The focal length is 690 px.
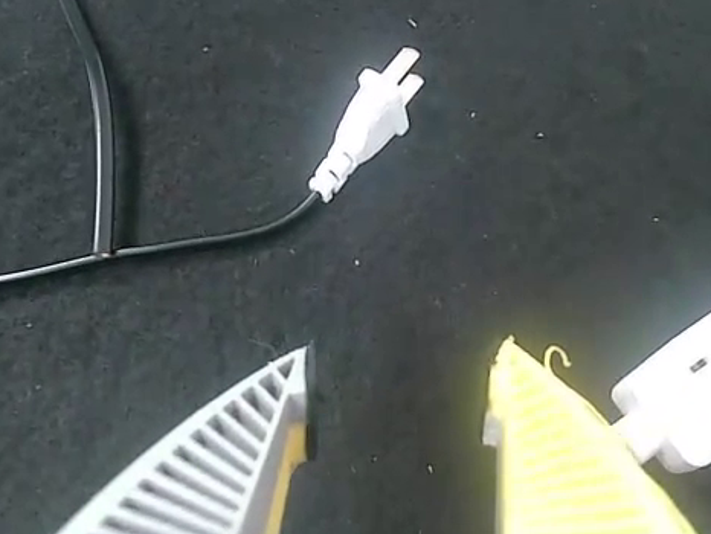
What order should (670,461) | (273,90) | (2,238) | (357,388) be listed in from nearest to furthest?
1. (670,461)
2. (357,388)
3. (2,238)
4. (273,90)

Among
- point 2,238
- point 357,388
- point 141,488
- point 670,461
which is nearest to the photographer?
point 141,488

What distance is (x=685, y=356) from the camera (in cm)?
17.3

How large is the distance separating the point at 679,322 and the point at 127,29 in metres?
0.209

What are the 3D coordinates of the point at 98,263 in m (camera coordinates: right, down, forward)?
(-0.074, -0.001, 0.203)

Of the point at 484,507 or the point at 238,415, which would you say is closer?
the point at 238,415

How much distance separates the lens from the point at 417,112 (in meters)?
0.236

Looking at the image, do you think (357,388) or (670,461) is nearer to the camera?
(670,461)

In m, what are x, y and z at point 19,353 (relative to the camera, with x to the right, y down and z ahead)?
(-0.089, 0.023, 0.189)

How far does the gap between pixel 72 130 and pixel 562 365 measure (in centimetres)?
16.9

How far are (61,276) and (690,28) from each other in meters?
0.238

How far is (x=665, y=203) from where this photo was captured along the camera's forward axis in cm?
21.9

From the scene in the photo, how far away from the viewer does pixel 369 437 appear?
0.180 m

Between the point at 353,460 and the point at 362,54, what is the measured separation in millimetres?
145

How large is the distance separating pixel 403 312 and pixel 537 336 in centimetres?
3.9

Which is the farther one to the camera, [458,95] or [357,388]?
[458,95]

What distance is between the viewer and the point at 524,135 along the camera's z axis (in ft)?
0.762

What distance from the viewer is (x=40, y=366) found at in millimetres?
187

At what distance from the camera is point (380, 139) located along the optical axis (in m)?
0.218

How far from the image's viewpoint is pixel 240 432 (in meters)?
0.092

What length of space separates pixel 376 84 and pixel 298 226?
0.050 metres

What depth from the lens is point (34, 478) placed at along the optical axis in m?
0.173

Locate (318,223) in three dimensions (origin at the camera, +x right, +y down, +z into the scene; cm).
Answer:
(-1.1, -1.3, 21.3)
